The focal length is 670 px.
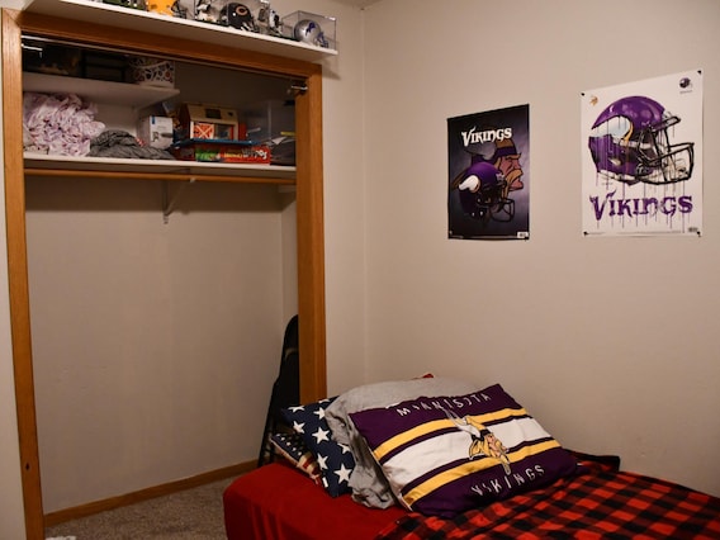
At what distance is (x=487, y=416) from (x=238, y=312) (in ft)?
5.77

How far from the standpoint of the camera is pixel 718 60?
2.03m

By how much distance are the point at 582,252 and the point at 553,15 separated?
871 millimetres

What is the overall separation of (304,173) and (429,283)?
76 centimetres

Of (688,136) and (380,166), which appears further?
(380,166)

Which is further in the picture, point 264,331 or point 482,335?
point 264,331

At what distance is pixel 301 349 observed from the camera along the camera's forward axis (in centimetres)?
315

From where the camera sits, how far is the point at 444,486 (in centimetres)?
203

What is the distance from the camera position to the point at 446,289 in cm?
290

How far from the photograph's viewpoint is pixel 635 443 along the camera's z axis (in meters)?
2.28

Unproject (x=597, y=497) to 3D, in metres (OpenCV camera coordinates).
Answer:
(0.75, 0.71, 2.11)

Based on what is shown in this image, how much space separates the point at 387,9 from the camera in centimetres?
309

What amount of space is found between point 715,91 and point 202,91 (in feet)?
7.77

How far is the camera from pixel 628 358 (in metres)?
2.28

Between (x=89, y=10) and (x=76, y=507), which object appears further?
(x=76, y=507)

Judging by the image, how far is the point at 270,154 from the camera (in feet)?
10.6

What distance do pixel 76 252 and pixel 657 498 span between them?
263 cm

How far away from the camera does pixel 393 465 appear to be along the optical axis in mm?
2074

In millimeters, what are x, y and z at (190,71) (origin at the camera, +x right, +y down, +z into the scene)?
(-861, -1009, 3367)

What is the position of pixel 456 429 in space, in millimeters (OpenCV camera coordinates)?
(319, 524, 2207)

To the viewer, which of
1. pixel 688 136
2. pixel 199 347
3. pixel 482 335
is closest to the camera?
pixel 688 136

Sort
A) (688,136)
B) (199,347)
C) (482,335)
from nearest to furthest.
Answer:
1. (688,136)
2. (482,335)
3. (199,347)

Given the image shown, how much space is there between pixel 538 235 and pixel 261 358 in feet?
6.14
